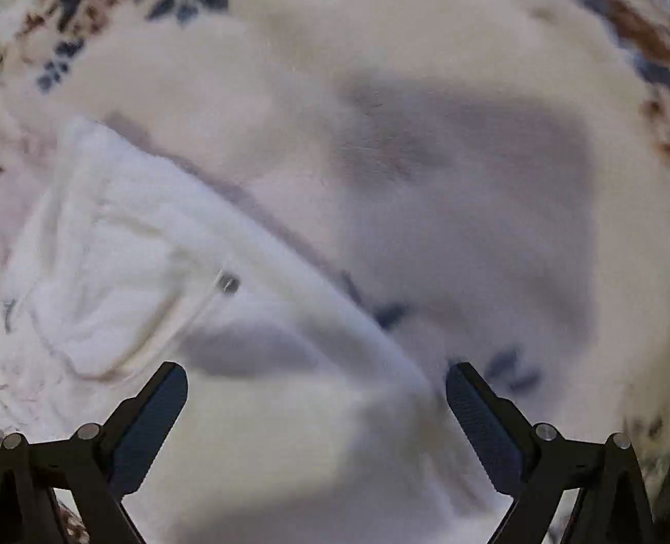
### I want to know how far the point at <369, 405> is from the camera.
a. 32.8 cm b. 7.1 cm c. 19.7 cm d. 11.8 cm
d.

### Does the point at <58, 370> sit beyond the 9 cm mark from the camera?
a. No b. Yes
b.

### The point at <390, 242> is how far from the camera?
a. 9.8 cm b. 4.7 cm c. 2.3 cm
a.

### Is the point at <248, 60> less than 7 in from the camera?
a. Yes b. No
a.

